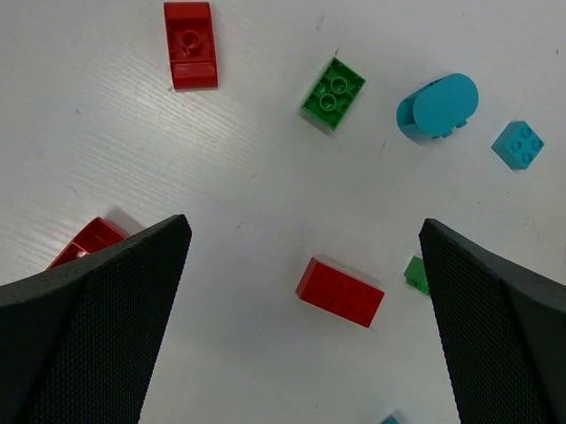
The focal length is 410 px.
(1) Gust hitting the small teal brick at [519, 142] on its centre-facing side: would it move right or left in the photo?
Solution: right
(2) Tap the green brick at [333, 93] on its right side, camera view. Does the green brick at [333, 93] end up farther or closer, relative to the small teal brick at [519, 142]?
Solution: farther
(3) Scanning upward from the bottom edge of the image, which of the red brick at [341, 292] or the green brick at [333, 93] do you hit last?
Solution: the green brick
